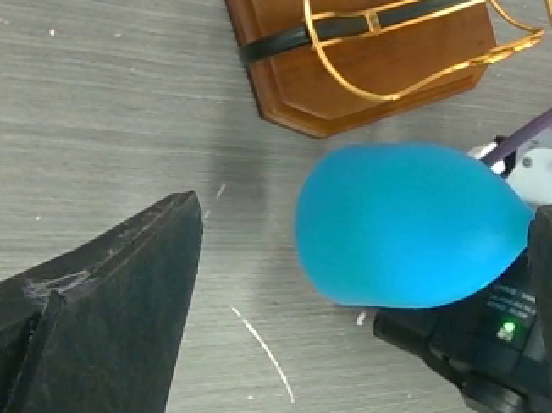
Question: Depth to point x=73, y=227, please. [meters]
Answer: 0.407 m

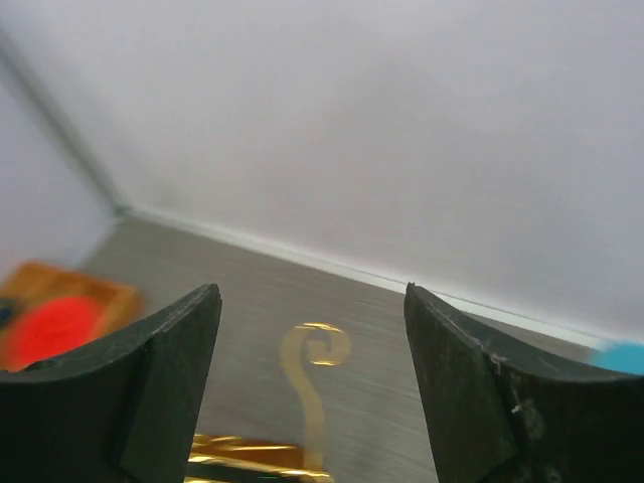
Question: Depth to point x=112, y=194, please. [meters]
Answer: 0.867 m

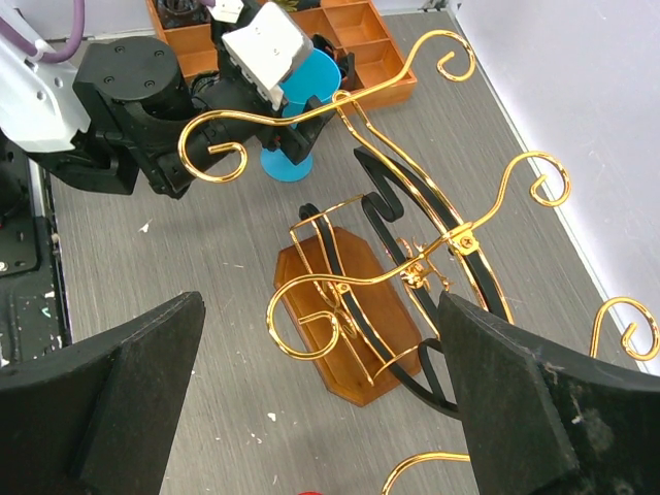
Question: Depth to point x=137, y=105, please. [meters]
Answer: 0.267 m

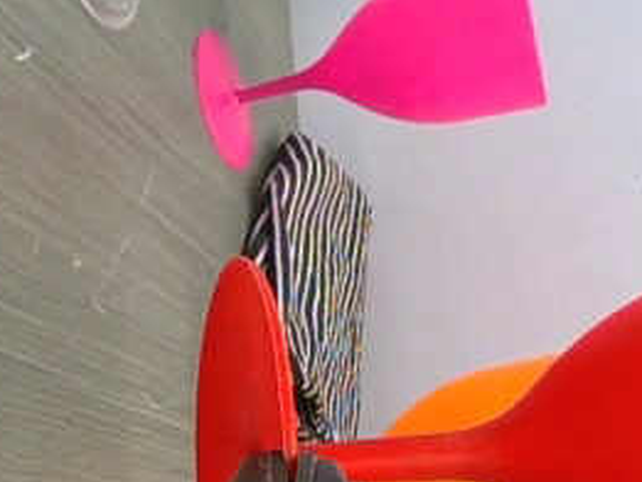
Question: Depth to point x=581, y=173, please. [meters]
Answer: 0.675 m

